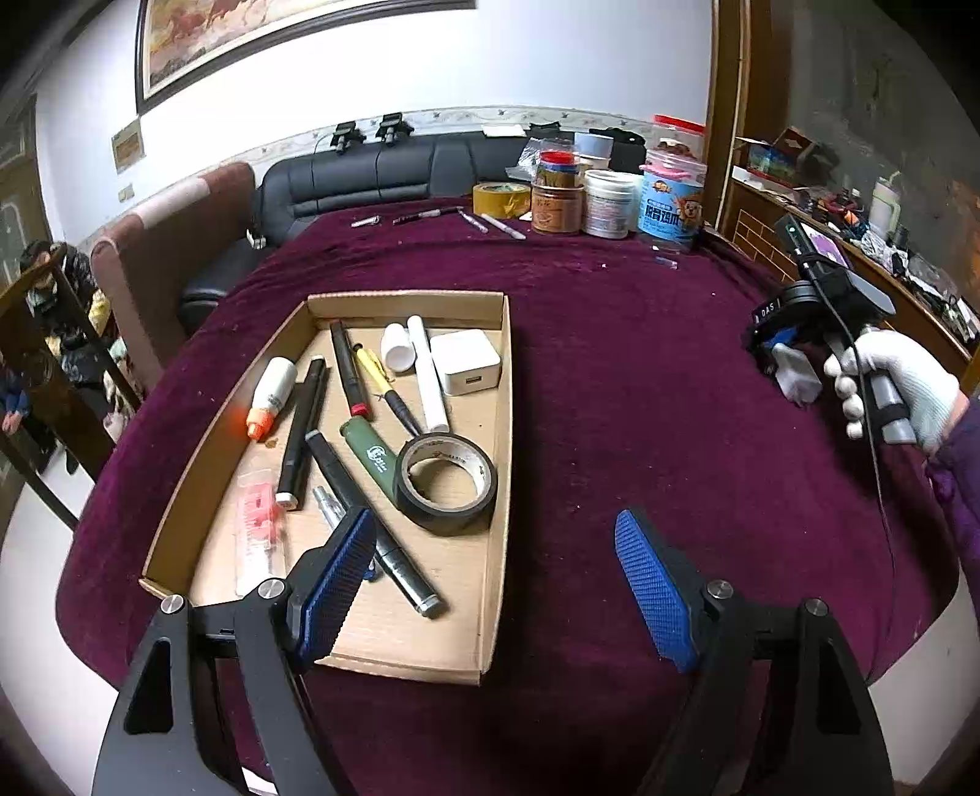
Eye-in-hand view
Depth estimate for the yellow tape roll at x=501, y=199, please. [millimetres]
Roughly 582 mm
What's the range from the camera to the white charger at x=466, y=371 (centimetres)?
Roughly 27.0 cm
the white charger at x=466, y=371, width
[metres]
Roughly 0.047 m
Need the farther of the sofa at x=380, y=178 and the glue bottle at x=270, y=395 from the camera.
The sofa
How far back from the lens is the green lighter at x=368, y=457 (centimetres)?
Roughly 22.5 cm
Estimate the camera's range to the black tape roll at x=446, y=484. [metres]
Roughly 0.228 m
